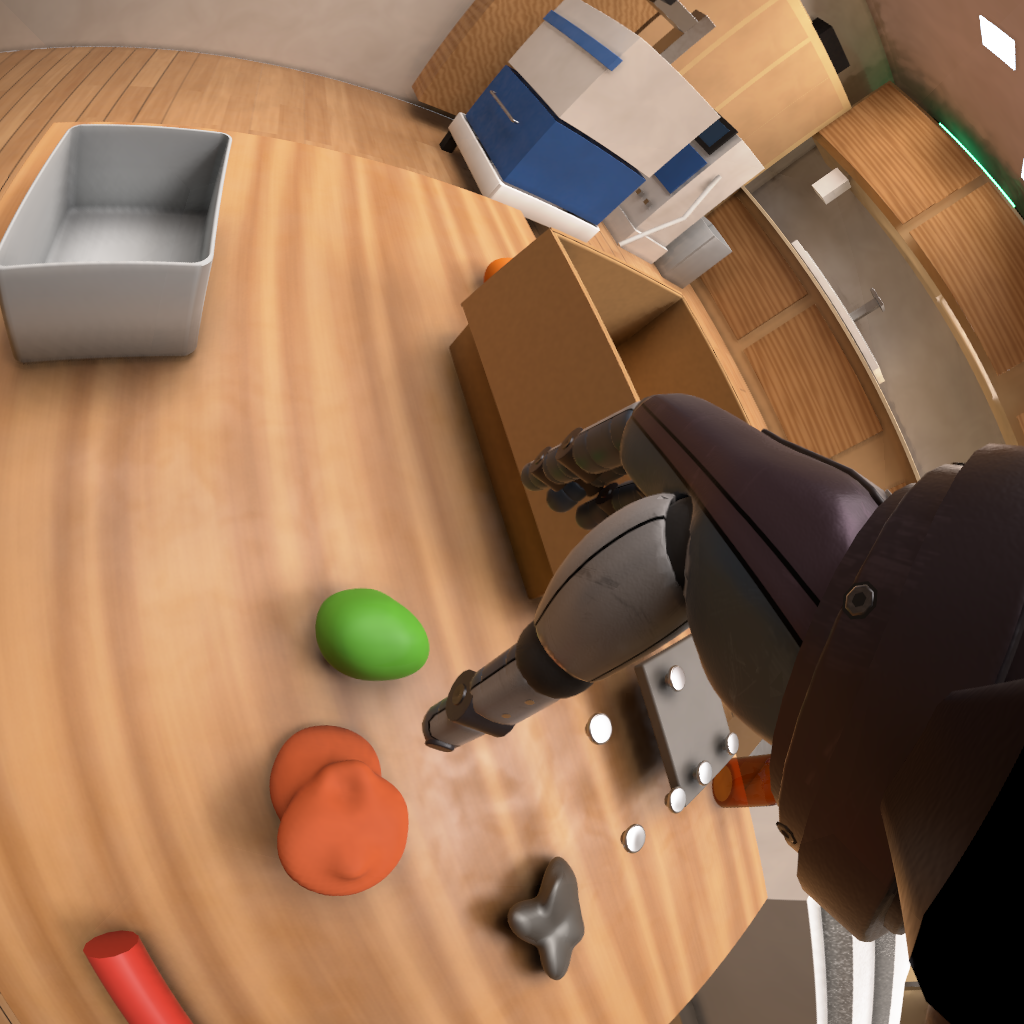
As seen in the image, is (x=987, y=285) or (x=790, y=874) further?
(x=987, y=285)

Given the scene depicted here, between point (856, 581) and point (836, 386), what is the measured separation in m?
3.827

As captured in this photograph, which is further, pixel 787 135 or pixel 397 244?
pixel 787 135

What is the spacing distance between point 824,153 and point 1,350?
4936 mm

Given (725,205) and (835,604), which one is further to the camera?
(725,205)

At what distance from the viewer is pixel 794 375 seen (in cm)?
313.3

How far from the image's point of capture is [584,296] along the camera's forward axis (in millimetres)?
268

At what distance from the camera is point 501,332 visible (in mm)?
311

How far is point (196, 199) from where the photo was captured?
259mm

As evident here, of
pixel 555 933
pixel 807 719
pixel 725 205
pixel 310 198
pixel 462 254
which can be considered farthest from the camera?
pixel 725 205

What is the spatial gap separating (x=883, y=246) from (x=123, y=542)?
492.8 centimetres

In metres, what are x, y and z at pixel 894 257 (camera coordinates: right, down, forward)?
(3.313, -2.204, 2.755)

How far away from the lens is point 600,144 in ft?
5.748

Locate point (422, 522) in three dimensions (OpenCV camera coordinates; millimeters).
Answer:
(-58, 7, 307)

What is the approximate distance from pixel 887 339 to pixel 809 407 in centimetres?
115.5

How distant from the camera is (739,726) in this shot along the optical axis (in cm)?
127.5

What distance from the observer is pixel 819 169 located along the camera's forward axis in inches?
119.79

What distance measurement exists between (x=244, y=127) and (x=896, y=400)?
4.718 metres

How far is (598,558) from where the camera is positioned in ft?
0.264

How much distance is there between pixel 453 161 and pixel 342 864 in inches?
112.70

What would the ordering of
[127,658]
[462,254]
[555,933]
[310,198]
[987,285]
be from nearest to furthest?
[127,658] → [555,933] → [310,198] → [462,254] → [987,285]

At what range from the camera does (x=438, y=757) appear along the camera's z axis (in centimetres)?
25.0

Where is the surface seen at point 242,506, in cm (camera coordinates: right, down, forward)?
(-15.1, -0.3, 23.7)
